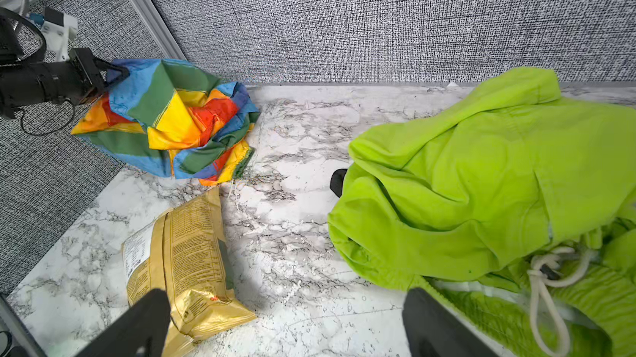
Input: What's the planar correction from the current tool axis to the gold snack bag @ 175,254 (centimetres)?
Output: left by 16.6 centimetres, then down by 20.5 centimetres
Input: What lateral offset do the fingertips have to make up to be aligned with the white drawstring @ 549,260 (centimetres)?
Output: right by 23.2 centimetres
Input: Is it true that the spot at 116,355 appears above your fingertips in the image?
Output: no
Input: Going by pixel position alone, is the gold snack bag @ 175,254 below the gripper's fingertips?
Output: no
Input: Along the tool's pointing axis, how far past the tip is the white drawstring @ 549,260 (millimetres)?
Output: 98 millimetres
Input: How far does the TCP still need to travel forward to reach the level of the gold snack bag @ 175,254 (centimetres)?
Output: 22.3 centimetres
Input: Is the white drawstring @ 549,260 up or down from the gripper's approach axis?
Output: down
